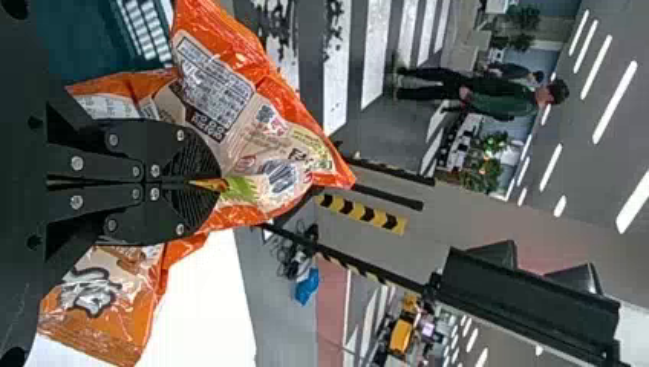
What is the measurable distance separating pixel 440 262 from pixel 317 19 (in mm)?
1934

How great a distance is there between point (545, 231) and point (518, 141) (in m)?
10.943

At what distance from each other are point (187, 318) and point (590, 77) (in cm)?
888.6

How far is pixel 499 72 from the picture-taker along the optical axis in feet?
20.366

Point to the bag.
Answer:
(253,121)

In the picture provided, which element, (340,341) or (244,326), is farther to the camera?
(340,341)

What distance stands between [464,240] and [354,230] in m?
0.863

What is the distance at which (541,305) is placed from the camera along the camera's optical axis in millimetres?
1506

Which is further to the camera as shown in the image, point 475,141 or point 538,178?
point 475,141

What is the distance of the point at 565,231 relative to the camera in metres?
2.540

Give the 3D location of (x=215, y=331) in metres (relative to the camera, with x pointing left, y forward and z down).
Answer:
(0.262, 0.788, 0.357)

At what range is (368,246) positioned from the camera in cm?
280.4

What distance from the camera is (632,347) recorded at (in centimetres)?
194.7

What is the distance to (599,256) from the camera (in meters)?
2.326

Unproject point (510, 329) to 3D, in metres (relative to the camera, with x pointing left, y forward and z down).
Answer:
(-0.856, 1.516, 0.682)

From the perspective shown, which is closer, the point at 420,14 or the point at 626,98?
the point at 420,14

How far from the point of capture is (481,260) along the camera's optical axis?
1624mm

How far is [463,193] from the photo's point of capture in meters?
2.981
